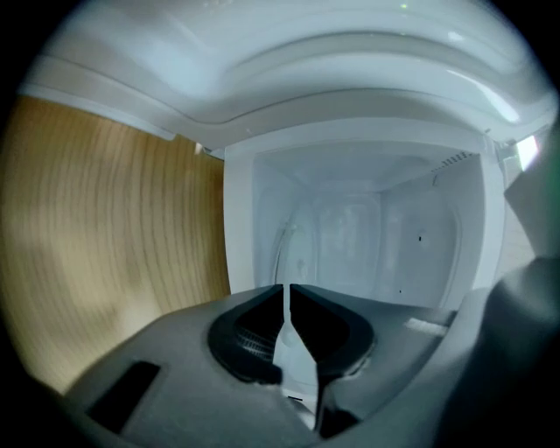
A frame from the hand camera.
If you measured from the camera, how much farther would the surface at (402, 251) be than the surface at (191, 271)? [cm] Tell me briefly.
Something like 9.2 centimetres.
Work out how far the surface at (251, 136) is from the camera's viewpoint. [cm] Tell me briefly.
Approximately 7.4 centimetres.
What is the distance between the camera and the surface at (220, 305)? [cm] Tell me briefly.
6.8 centimetres, roughly.
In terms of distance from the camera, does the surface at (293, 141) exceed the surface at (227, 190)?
No.
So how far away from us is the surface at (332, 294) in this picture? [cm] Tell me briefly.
Around 8.1 centimetres.
